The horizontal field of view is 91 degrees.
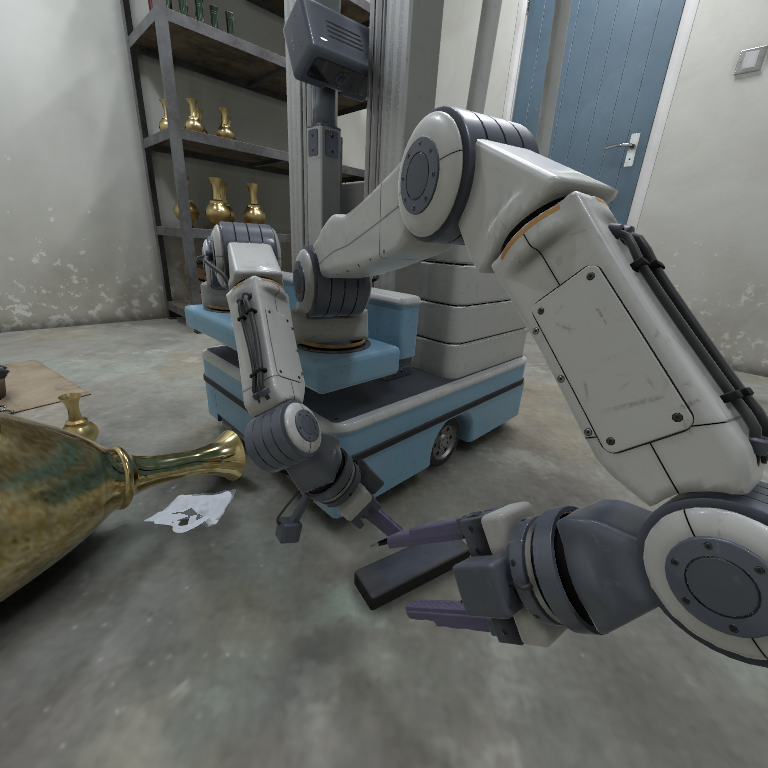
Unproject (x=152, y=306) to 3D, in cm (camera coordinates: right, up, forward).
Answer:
(-131.4, 44.0, 212.4)

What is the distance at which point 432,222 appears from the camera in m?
0.281

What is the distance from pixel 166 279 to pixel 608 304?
2.418 meters

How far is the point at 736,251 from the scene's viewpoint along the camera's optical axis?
5.701 feet

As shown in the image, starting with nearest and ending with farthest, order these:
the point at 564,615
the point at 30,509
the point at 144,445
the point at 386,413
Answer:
the point at 564,615, the point at 30,509, the point at 386,413, the point at 144,445

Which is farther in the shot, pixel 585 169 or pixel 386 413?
pixel 585 169

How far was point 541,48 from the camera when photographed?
2128 mm

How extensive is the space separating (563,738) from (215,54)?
2.625 meters

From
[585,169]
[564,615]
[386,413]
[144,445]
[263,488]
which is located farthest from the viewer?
[585,169]

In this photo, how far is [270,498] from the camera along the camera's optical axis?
2.461ft

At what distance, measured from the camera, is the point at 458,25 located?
2.412 metres

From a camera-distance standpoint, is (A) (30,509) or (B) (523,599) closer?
(B) (523,599)

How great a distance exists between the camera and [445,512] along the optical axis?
0.741 meters

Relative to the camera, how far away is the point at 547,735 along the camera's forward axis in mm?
409

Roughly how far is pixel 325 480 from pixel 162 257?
217.7cm

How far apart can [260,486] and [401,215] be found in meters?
0.640

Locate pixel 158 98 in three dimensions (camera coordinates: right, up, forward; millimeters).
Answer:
(-1132, 1433, 1878)

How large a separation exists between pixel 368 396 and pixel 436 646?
0.396m

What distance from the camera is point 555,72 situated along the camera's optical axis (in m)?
0.791

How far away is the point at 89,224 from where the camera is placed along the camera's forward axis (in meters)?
1.832

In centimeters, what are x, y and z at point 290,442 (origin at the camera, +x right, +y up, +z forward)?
(-9.6, -6.0, 38.3)

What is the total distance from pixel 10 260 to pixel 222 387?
1643 millimetres

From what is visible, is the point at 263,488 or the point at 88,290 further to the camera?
the point at 88,290
